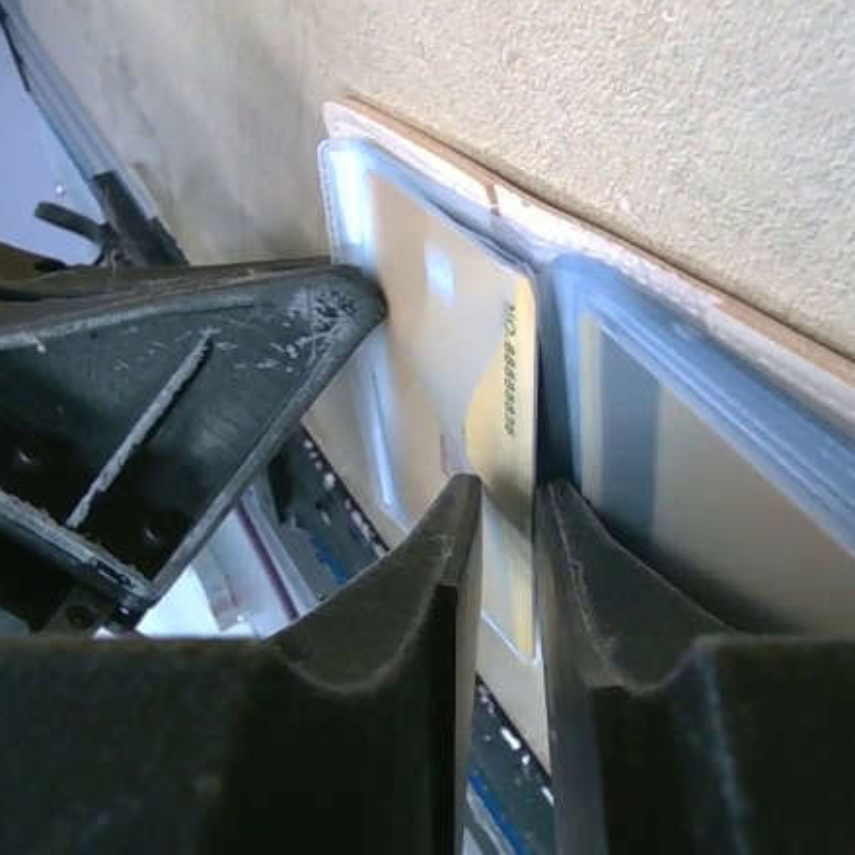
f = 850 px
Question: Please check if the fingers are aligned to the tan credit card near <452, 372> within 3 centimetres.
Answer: yes

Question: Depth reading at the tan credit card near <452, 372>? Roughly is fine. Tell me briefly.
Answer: Approximately 16 centimetres.

